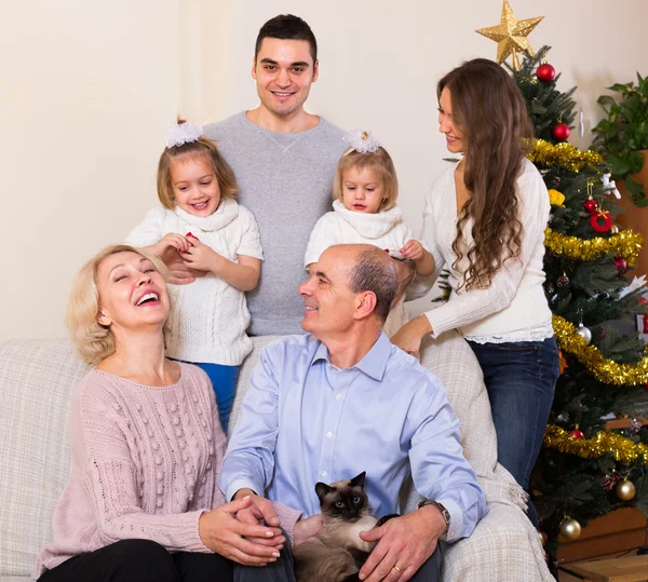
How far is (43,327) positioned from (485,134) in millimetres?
1954

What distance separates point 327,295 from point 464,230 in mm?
649

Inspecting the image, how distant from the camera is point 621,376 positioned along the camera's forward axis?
3.36 metres

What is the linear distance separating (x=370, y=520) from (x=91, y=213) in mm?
2060

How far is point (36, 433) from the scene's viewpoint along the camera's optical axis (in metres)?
2.24

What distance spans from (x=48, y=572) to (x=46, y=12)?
2.29 metres

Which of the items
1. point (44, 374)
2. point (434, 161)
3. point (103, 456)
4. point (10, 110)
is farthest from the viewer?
point (434, 161)

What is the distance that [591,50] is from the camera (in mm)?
4781

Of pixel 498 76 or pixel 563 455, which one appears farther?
pixel 563 455

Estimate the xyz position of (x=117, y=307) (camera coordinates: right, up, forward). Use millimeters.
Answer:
(-526, -41, 2096)

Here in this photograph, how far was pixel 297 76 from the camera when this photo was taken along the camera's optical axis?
9.04 ft

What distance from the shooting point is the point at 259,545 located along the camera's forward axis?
1.72 metres

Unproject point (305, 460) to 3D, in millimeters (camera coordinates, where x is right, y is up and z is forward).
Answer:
(-48, -427, 2076)

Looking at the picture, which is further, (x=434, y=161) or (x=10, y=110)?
(x=434, y=161)

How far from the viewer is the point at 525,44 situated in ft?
11.5

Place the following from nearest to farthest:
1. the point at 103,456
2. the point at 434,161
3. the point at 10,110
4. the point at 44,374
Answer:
the point at 103,456 < the point at 44,374 < the point at 10,110 < the point at 434,161

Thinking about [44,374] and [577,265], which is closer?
[44,374]

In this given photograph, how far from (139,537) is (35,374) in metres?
0.73

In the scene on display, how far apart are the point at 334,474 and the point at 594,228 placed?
6.14 ft

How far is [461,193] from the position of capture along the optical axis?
2.61 meters

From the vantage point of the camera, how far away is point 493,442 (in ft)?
7.69

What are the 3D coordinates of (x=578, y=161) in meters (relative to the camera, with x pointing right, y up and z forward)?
(1.06, 0.54, 3.42)

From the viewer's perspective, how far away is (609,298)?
3531mm
